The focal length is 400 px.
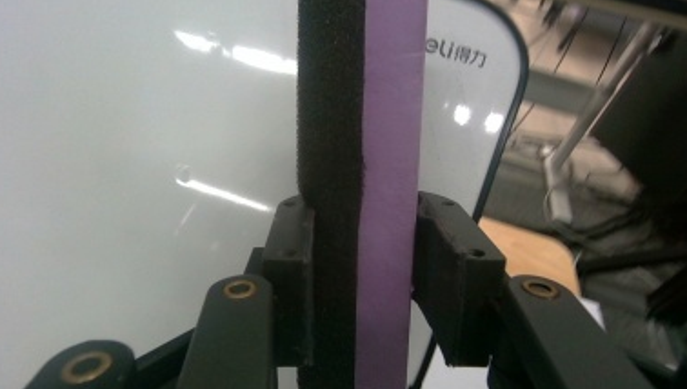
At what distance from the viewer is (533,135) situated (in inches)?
82.33

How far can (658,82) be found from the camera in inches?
58.56

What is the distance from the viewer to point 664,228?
158.2 centimetres

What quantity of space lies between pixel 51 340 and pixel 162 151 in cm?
9.9

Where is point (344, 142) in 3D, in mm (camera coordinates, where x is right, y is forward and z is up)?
(0, 93, 12)

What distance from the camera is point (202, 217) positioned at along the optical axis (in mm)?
165

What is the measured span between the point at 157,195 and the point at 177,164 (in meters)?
0.02

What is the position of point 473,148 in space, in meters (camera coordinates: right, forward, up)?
(0.050, 0.154, 0.018)

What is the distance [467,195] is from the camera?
0.15 meters

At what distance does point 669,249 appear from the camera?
124.6 centimetres

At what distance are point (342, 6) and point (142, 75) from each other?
0.12m

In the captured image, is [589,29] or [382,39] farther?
[589,29]

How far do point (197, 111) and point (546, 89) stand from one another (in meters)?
1.74

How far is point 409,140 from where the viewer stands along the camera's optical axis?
92 mm

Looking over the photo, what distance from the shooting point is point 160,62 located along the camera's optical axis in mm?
166

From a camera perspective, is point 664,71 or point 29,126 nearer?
point 29,126

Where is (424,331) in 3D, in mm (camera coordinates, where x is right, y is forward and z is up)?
(31, 150, -52)

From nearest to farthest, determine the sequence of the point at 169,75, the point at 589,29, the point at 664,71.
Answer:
the point at 169,75, the point at 664,71, the point at 589,29

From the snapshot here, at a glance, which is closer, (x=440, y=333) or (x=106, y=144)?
(x=440, y=333)

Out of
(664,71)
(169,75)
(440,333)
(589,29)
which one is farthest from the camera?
(589,29)

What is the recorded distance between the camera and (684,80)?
4.585 ft

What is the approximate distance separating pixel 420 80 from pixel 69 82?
0.16 metres
